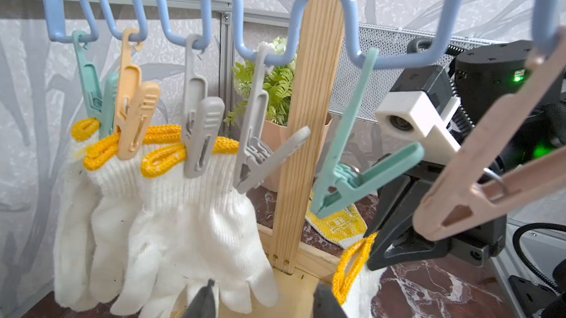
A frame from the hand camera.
[INFO] EE-frame delta to the mint-green clip at pixel (x=340, y=177): 0.039 metres right / 0.022 metres up / 0.046 metres forward.
[INFO] the glove at pixel (x=194, y=238) offset from the jaw tips along pointing direction: 0.090 metres.
[INFO] required lateral move for the glove at pixel (x=194, y=238): Left.
